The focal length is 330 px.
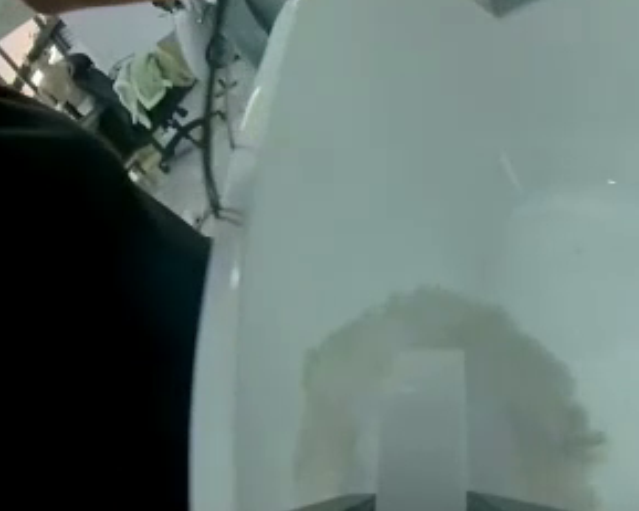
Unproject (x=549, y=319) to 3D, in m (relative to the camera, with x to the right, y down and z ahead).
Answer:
(0.390, 0.100, 0.475)

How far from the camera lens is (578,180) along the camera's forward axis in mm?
571

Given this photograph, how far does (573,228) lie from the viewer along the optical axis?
0.540m

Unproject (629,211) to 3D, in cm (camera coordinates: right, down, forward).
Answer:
(59.7, -12.4, 49.0)

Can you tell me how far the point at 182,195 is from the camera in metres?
2.654

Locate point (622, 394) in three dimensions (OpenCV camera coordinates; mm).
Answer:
(456, 204, 341)

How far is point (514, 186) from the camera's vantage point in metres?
0.634

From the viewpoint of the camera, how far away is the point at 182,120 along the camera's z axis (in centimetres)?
325.7

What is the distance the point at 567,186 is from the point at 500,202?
15.2 centimetres

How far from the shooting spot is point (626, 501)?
0.835 feet

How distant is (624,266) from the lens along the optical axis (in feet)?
1.470

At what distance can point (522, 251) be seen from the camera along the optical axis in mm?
575

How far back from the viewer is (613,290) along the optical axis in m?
0.438
